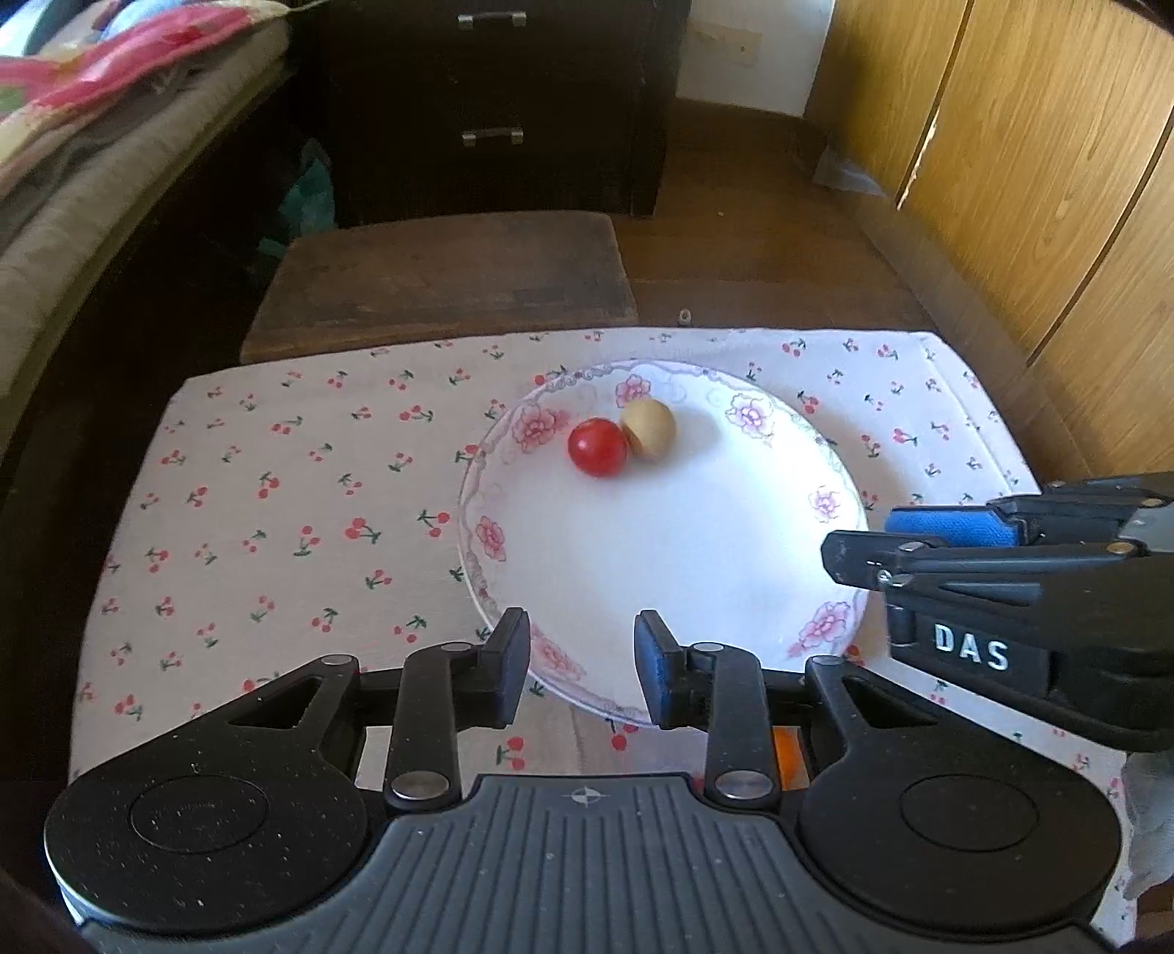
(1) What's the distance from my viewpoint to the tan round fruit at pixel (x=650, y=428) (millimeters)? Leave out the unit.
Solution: 268
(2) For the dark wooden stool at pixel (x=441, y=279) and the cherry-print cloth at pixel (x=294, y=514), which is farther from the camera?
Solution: dark wooden stool
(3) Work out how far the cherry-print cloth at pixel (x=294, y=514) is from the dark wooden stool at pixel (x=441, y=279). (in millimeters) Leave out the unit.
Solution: 203
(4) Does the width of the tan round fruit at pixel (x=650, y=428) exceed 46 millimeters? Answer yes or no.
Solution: No
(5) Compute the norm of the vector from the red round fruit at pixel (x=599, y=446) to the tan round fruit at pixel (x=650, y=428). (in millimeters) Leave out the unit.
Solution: 28
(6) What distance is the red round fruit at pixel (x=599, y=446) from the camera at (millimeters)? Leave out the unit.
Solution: 261
